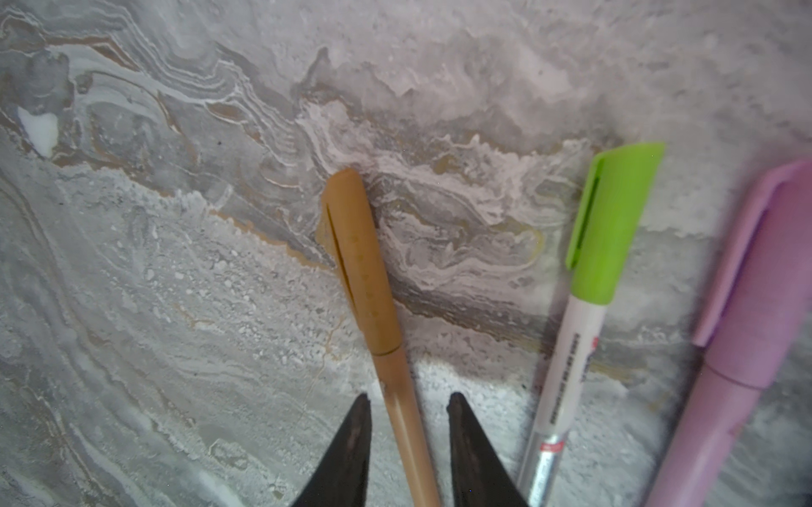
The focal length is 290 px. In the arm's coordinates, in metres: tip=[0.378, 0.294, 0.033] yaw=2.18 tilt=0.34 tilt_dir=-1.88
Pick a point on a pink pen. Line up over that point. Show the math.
Pink pen: at (728, 381)
Where the gripper would land: (411, 388)
Gap right in the image ≈ 0.091 m
Gap up in the image ≈ 0.017 m
Image right, in the arm's axes = (cos(yaw), sin(yaw)) = (cos(2.18), sin(2.18)) = (-0.572, 0.820)
Image up, in the arm's axes = (-sin(yaw), cos(yaw)) = (-0.820, -0.572)
Move = gap right * image right + gap up * image up = 0.091 * (-0.572, 0.820) + 0.017 * (-0.820, -0.572) = (-0.066, 0.065) m
New position = tip + move = (0.378, 0.294) + (-0.066, 0.065) = (0.312, 0.359) m
Distance to move = sqrt((-0.066)^2 + 0.065^2) = 0.093 m
Lined up to begin with (within 0.02 m)? 0.093 >= 0.02, so no
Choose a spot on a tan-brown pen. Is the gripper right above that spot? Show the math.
Tan-brown pen: at (345, 233)
Where the gripper would land: (411, 388)
Gap right in the image ≈ -0.019 m
Gap up in the image ≈ 0.055 m
Image right, in the arm's axes = (cos(yaw), sin(yaw)) = (cos(2.18), sin(2.18)) = (-0.572, 0.820)
Image up, in the arm's axes = (-sin(yaw), cos(yaw)) = (-0.820, -0.572)
Move = gap right * image right + gap up * image up = -0.019 * (-0.572, 0.820) + 0.055 * (-0.820, -0.572) = (-0.034, -0.047) m
New position = tip + move = (0.378, 0.294) + (-0.034, -0.047) = (0.344, 0.247) m
Distance to move = sqrt((-0.034)^2 + (-0.047)^2) = 0.058 m
Lined up (within 0.02 m)? 0.058 >= 0.02, so no
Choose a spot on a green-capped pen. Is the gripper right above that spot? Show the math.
Green-capped pen: at (624, 167)
Where the gripper would land: (411, 388)
Gap right in the image ≈ 0.058 m
Gap up in the image ≈ 0.072 m
Image right, in the arm's axes = (cos(yaw), sin(yaw)) = (cos(2.18), sin(2.18)) = (-0.572, 0.820)
Image up, in the arm's axes = (-sin(yaw), cos(yaw)) = (-0.820, -0.572)
Move = gap right * image right + gap up * image up = 0.058 * (-0.572, 0.820) + 0.072 * (-0.820, -0.572) = (-0.092, 0.006) m
New position = tip + move = (0.378, 0.294) + (-0.092, 0.006) = (0.286, 0.300) m
Distance to move = sqrt((-0.092)^2 + 0.006^2) = 0.092 m
Lined up (within 0.02 m)? 0.092 >= 0.02, so no
